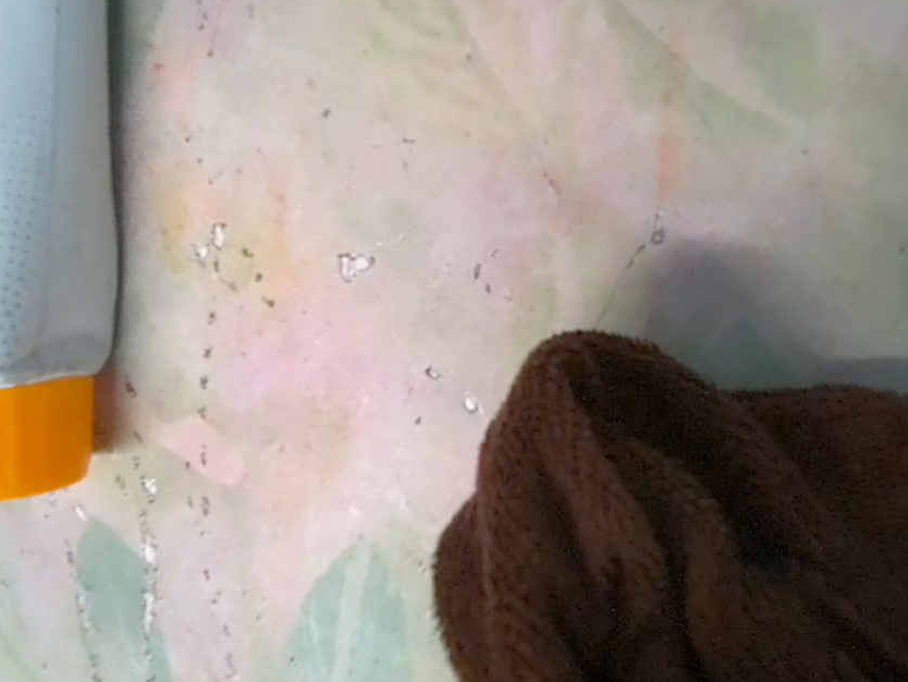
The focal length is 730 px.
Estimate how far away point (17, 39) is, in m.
0.134
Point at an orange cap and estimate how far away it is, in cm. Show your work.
Location: (0, 439)
Opposite edges: (1, 389), (9, 499)
Span in the image = √((9 − 1)² + (499 − 389)²) = 110 px
Physical span ≈ 2.0 cm
Depth = focal length × physical span ÷ span in the image = 730 × 2.0 ÷ 110 = 13.3 cm
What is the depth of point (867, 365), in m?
0.108
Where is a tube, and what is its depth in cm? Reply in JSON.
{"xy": [0, 19], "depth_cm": 13.3}
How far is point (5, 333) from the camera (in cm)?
13.4
